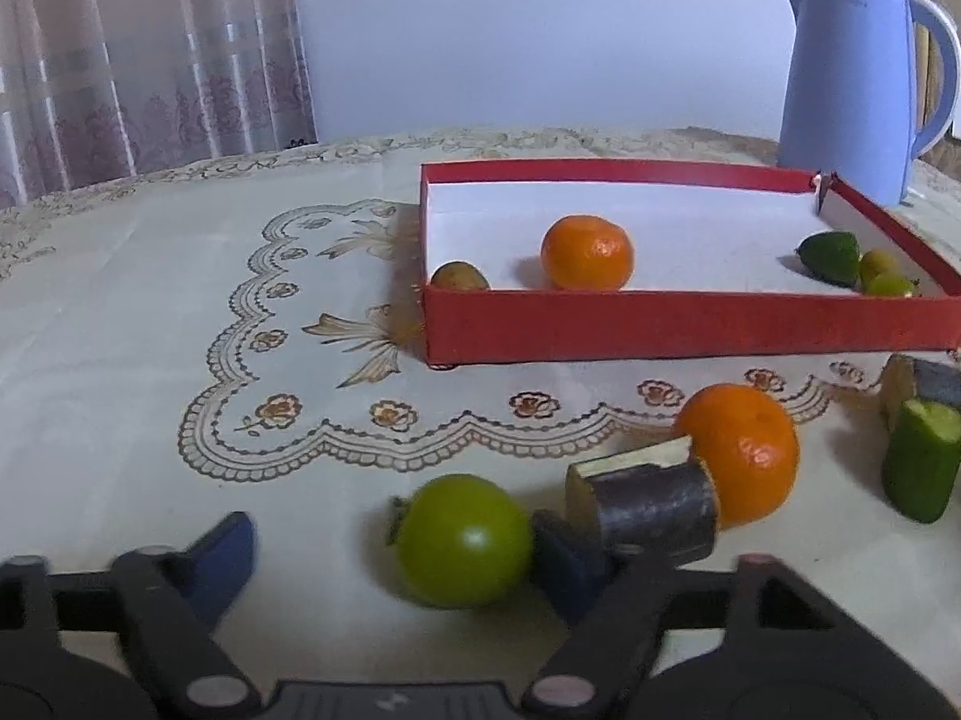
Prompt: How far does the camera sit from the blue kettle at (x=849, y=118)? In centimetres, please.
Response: 38.1cm

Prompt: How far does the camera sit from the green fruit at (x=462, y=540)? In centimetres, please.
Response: 12.9cm

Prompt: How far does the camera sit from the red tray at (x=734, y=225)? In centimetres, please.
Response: 33.2cm

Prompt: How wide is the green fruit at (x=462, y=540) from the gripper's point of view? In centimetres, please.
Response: 3.2cm

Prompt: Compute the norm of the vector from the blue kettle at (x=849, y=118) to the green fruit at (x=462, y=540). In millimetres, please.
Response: 551mm

